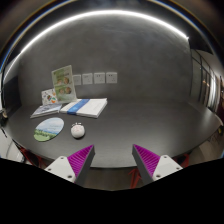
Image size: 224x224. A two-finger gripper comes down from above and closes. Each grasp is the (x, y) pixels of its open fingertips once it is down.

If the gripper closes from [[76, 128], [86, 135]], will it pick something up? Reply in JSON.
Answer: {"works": true}

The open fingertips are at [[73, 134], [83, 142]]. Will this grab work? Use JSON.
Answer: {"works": false, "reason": "finger_hits_object"}

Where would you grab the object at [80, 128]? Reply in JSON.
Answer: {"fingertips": [[69, 135], [86, 130]]}

